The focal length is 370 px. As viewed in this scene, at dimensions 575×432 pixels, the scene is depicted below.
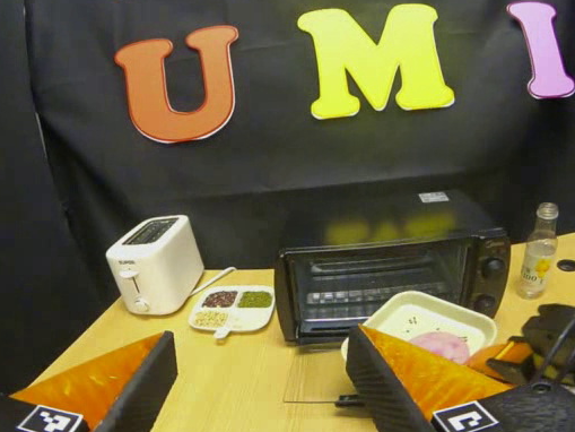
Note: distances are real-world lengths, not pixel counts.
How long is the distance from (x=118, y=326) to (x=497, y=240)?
25.53 inches

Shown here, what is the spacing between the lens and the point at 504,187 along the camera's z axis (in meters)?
0.781

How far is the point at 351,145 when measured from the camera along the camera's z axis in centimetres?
79.6

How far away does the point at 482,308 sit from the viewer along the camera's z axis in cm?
46.3

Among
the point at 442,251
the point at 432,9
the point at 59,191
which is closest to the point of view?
the point at 442,251

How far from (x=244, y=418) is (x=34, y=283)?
616 millimetres

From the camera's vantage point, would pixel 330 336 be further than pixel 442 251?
Yes

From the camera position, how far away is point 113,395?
0.302 ft

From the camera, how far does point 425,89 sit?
747 millimetres

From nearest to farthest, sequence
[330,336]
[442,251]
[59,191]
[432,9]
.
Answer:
[442,251]
[330,336]
[432,9]
[59,191]

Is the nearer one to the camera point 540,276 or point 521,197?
point 540,276

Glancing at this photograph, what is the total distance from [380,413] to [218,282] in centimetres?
67.5

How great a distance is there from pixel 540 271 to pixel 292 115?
633 mm

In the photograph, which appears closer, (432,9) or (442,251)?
(442,251)

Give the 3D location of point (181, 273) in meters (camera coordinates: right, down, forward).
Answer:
(-0.203, 0.128, 0.670)

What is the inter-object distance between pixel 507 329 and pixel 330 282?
331mm

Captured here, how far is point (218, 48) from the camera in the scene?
749 millimetres

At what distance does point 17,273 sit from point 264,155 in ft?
2.175

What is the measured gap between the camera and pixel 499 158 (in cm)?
76.2

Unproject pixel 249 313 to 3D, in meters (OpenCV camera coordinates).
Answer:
(-0.065, 0.198, 0.616)

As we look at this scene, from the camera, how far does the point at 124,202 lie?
2.714 feet

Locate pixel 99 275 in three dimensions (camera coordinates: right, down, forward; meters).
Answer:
(-0.514, 0.199, 0.895)

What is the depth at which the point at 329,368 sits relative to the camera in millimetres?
490
